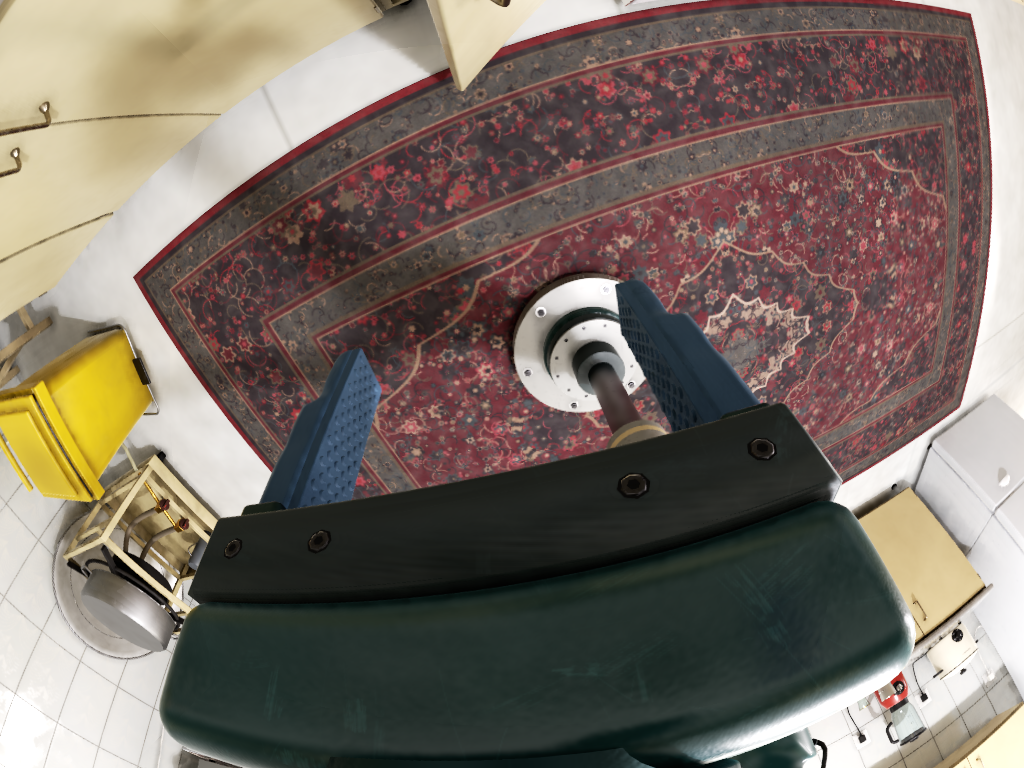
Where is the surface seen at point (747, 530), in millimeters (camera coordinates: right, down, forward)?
(31, 19, 49)

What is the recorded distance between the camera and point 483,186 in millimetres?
894

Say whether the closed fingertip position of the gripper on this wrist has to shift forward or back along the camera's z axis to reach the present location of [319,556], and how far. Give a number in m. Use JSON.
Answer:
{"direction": "back", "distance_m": 0.091}

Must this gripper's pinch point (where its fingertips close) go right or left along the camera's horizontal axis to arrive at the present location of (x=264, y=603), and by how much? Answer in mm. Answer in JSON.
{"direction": "left", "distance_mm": 33}

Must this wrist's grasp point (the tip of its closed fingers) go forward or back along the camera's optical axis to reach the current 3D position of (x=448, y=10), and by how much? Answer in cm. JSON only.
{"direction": "forward", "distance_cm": 9.4}

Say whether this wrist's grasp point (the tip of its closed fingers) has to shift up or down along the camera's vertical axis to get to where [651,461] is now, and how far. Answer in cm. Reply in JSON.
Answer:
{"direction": "down", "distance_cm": 2.8}

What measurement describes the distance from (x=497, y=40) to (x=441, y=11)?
1.366 feet

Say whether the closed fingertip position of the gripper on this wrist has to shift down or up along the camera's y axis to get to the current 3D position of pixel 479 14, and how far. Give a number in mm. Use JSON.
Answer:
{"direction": "up", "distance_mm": 358}

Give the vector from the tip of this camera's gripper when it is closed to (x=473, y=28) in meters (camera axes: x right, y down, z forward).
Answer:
(-0.034, -0.367, 0.207)

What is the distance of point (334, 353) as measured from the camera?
3.520 ft

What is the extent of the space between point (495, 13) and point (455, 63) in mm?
84

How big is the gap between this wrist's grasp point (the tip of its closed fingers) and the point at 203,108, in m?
0.850

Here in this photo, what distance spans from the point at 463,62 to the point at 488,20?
9.5 cm

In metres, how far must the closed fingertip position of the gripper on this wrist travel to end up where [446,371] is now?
0.990

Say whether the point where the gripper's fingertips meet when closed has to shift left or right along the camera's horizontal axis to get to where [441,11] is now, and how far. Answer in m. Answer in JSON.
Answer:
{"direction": "left", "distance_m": 0.046}

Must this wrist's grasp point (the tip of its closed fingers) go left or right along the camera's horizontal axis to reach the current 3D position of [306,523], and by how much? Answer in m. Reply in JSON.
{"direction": "left", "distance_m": 0.028}

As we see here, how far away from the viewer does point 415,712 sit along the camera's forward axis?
3.8 cm

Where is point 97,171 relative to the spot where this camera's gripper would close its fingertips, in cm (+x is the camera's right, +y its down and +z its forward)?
(-72.1, -35.7, 29.7)

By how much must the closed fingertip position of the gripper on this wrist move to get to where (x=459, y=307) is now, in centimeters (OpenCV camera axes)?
(-12.0, -16.9, 88.8)

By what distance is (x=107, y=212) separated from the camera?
0.647 m
